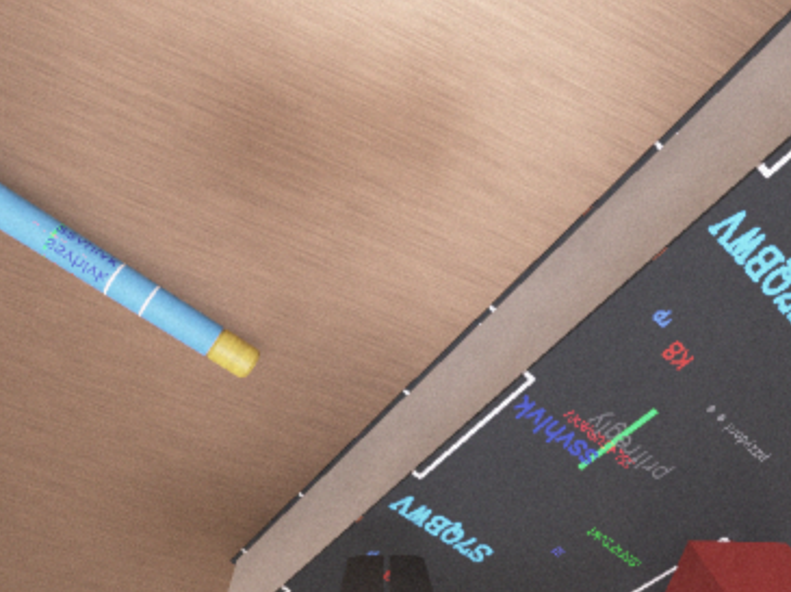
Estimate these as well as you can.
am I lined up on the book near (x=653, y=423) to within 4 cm no
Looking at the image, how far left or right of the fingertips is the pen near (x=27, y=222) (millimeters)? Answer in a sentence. The side offset from the fingertips to the pen near (x=27, y=222) works out to 81 mm to the left.
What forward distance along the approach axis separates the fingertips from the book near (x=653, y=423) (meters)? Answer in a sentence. For the fingertips to be even with the book near (x=653, y=423), the arm must advance 0.015 m.
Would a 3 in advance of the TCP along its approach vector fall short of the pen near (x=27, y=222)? no
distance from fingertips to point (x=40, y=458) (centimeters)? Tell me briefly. The distance from the fingertips to point (x=40, y=458) is 11.6 cm.
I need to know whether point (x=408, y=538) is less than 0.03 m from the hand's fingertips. yes
